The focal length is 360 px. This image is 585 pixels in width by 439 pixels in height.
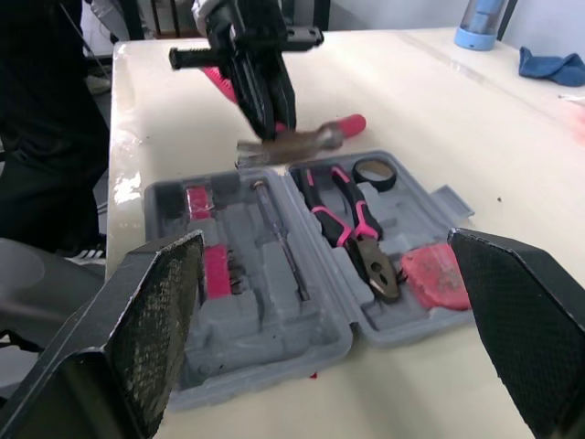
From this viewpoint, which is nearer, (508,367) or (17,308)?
(508,367)

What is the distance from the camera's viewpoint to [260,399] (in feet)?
0.70

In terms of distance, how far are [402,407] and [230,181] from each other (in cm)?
23.2

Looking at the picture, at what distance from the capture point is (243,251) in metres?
0.28

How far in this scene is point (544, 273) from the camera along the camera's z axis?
67 millimetres

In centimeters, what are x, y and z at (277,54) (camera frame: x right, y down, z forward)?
(-1.1, -12.0, 26.6)

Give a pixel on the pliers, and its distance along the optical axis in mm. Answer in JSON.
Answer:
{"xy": [367, 226], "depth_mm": 290}

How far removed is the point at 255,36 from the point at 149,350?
231 millimetres

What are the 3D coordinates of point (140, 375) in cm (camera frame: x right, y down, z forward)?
(-2.7, 2.8, 6.3)

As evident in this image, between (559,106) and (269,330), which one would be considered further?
(559,106)

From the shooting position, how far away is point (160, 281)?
2.84 inches

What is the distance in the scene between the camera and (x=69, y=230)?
92.0 cm

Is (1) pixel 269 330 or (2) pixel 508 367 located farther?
(1) pixel 269 330

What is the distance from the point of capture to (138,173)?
0.37 metres

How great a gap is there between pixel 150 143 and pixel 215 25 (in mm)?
203

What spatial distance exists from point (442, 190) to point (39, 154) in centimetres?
86.6

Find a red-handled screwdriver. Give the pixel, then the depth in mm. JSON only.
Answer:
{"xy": [349, 123], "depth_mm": 420}

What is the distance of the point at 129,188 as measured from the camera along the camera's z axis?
1.164 feet

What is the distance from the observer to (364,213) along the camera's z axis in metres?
0.30
